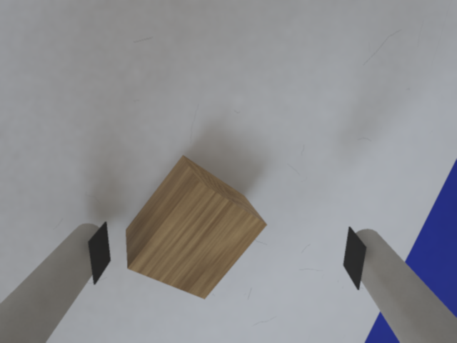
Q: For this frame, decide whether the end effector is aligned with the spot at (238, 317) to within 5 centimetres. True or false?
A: false
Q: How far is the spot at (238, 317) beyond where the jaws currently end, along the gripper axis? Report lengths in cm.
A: approx. 4.6 centimetres
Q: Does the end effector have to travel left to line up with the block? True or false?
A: true
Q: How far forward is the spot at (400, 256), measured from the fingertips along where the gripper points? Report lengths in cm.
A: approx. 8.7 centimetres
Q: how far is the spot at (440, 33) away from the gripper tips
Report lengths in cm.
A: approx. 16.3 centimetres
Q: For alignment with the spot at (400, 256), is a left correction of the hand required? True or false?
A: false
